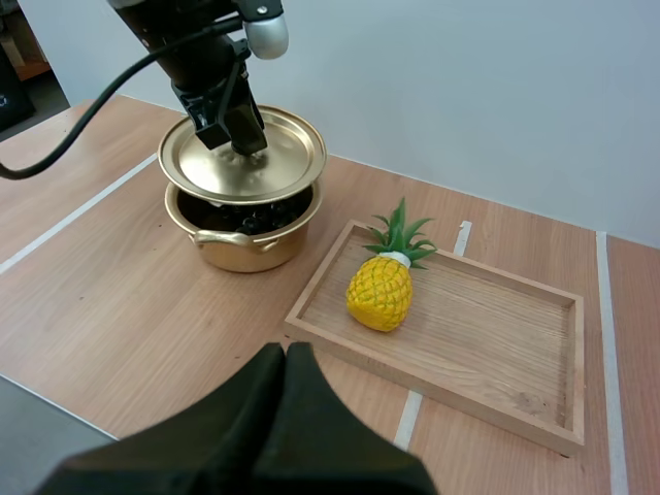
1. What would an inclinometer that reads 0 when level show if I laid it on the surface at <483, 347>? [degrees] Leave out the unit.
1
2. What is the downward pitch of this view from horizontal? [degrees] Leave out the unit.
46
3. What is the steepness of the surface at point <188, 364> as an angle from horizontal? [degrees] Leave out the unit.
0
